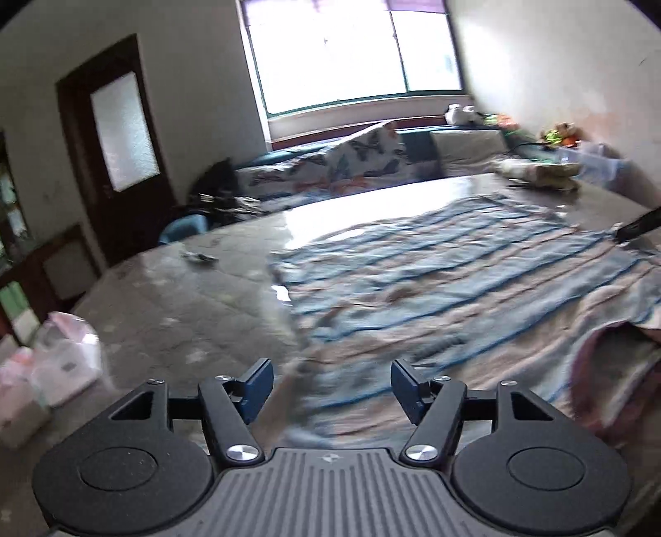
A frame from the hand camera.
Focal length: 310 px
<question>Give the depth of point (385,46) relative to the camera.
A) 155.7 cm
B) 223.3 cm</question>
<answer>B</answer>
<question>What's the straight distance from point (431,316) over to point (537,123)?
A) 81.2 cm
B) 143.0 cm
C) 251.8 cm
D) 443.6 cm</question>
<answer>C</answer>
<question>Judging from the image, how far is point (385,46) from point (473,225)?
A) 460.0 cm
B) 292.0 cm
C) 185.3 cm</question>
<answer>B</answer>
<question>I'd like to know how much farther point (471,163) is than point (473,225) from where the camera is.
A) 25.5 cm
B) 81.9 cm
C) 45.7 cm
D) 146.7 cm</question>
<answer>D</answer>
